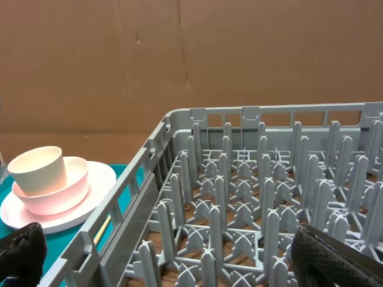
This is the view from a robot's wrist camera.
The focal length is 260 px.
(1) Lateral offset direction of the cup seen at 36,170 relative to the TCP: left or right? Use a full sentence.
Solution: With the gripper as reference, the cup seen at 36,170 sits to the left.
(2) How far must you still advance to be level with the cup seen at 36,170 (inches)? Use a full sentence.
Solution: The forward distance from the fingertips along the gripper's pointing direction to the cup seen at 36,170 is 9.2 inches.
